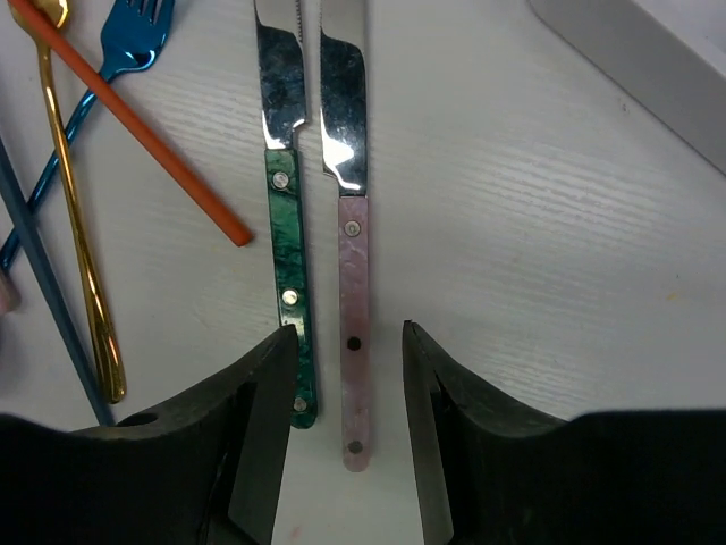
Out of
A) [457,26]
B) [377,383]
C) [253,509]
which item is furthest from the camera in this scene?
[377,383]

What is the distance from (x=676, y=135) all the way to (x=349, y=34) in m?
0.124

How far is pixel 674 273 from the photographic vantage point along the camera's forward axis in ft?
0.561

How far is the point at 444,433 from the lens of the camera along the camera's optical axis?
2.73 inches

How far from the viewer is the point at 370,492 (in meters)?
0.197

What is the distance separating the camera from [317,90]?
0.171 metres

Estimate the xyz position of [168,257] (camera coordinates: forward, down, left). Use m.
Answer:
(0.187, -0.008, 0.082)

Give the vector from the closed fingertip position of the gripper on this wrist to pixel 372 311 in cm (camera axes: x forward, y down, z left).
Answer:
(3.5, -0.5, -0.8)

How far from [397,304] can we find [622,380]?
0.096 meters

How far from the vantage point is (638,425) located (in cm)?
3.3

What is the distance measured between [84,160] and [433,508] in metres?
0.188

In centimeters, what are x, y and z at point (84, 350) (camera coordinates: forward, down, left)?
(19.9, 3.3, 12.6)

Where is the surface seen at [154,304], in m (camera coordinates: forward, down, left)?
(0.191, 0.012, 0.090)

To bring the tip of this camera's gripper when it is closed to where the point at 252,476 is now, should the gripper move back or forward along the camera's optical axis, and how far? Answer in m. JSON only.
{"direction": "back", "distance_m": 0.064}

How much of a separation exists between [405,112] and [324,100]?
0.031 metres

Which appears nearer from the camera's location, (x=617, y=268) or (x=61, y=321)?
(x=617, y=268)

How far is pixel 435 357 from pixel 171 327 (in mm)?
129

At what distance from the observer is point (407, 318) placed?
0.599 feet

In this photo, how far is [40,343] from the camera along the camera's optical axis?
0.199 meters

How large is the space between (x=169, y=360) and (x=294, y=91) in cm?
12.4

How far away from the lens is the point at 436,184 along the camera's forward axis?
0.173 m

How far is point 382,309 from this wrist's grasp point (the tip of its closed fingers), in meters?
0.036

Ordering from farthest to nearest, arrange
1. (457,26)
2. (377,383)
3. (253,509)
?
(377,383), (457,26), (253,509)

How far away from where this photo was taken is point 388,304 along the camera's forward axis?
7.18 inches

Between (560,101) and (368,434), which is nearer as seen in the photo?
(560,101)

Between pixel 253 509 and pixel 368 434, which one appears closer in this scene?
pixel 253 509

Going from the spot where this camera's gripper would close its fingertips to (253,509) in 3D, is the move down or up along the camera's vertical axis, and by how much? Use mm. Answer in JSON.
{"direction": "down", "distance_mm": 26}
